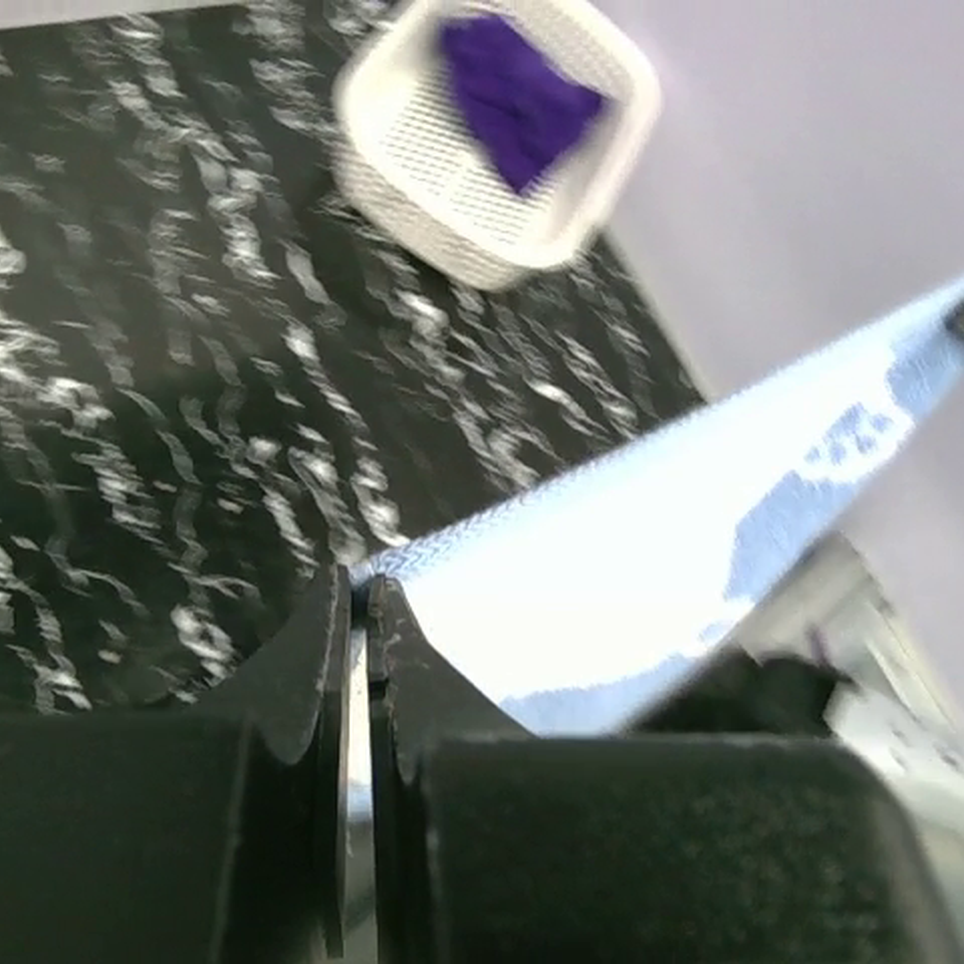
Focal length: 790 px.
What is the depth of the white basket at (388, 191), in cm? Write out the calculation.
Actual span ~ 25.8 cm
Edges: (372, 38), (613, 205)
Span in the image = sqrt((613 - 372)**2 + (205 - 38)**2) = 293 px
Distance from the camera = focal length * actual span / span in the image = 790 * 25.8 / 293 = 69.6 cm
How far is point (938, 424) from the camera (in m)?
0.704
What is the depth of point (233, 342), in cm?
62.5
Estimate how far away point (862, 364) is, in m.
0.227
